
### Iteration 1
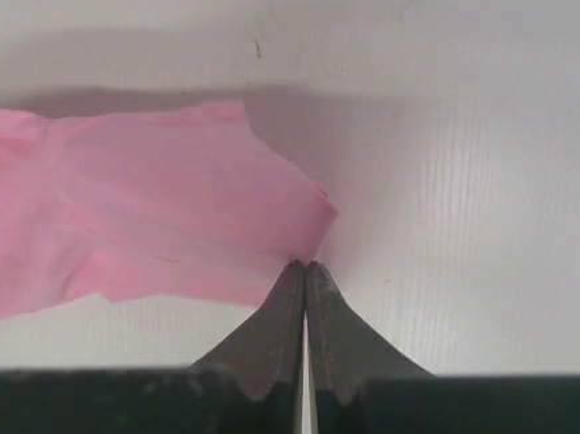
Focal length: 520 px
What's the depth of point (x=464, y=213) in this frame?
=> 0.365 m

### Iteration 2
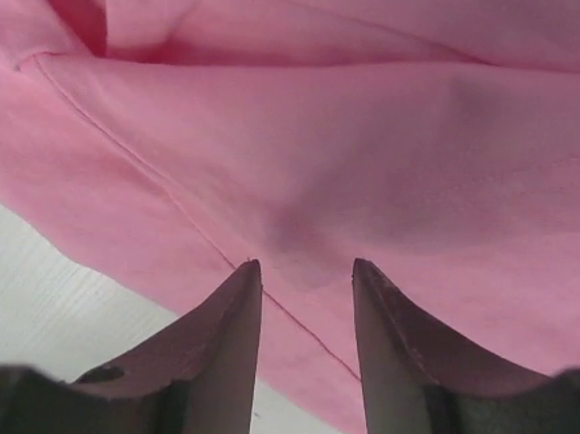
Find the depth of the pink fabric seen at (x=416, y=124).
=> 0.139 m

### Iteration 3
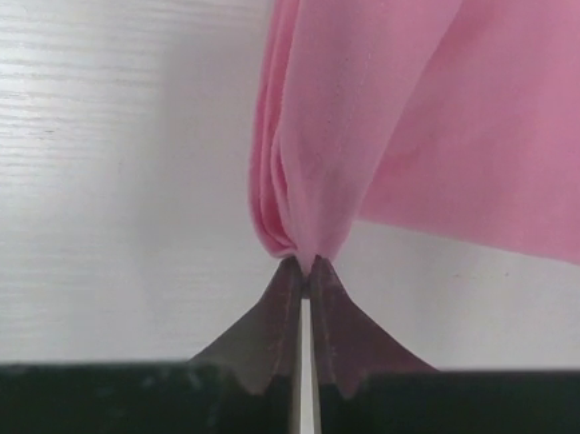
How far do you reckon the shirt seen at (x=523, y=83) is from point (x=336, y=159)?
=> 0.081 m
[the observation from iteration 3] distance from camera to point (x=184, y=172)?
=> 0.195 m
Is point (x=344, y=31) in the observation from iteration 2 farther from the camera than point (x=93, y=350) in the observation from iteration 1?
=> no
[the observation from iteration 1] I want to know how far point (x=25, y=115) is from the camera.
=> 0.364 m
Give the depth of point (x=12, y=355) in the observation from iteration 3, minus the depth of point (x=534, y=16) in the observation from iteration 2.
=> 0.088 m
